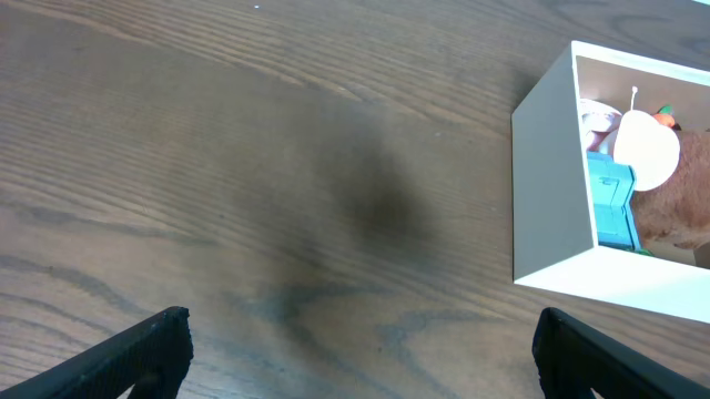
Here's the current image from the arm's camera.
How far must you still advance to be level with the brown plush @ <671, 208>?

I'd say 191 millimetres.

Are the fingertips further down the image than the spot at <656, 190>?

Yes.

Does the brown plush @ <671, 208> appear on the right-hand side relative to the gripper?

Yes

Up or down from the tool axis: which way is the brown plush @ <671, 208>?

The gripper should go down.

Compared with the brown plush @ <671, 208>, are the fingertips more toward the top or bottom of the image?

The fingertips are closer to the bottom edge than the brown plush @ <671, 208>.

